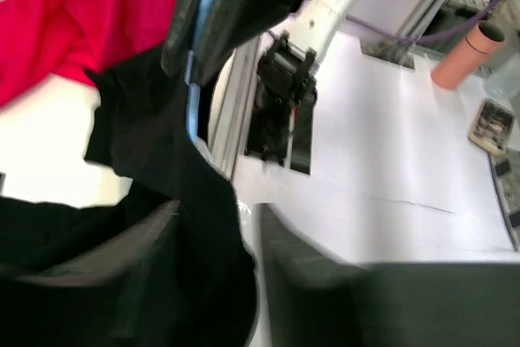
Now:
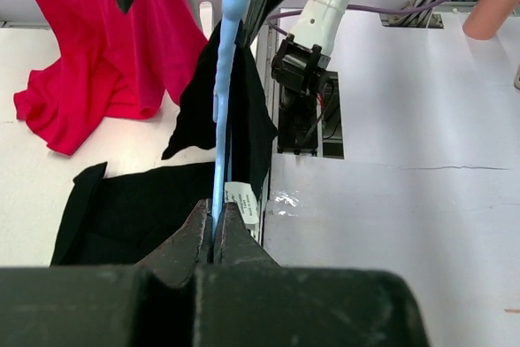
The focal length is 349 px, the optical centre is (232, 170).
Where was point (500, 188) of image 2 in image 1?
[448, 231]
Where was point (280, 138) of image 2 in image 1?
[249, 140]
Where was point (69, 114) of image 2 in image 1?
[9, 61]
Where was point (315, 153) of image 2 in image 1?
[282, 164]
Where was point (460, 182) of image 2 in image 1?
[414, 219]
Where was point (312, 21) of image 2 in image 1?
[312, 23]
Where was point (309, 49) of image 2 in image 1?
[303, 51]
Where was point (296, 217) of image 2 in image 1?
[255, 229]
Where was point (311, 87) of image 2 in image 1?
[298, 92]
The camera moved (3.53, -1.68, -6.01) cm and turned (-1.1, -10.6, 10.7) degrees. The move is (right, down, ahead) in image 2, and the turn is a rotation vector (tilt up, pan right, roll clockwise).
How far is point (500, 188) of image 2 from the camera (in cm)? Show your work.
Match in image 1: (448, 231)
Lens distortion: small
With the camera's turn undone = (448, 231) rotated by (1.1, 10.6, -10.7) degrees = (558, 179)
Disparity in x = 558 - 500 = 58 px
Pixels from centre = 558 - 232 = 326 px
Depth = (focal length * move right - pixels from centre * move ahead) / disparity = (349 * 3.53 - 326 * (-6.01)) / 58 = (1231.97 - (-1959.26)) / 58 = 3191.23 / 58 = 55.0 cm
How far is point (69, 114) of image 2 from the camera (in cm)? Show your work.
Match in image 1: (9, 61)
Lens distortion: small
With the camera's turn undone = (9, 61) rotated by (1.1, 10.6, -10.7) degrees = (75, 98)
Disparity in y = 98 - 114 = -16 px
Pixels from centre = 98 - 170 = -72 px
Depth = (focal length * move down - pixels from centre * move ahead) / disparity = (349 * (-1.68) - (-72) * (-6.01)) / (-16) = (-586.32 - 432.72) / (-16) = -1019.04 / (-16) = 63.7 cm
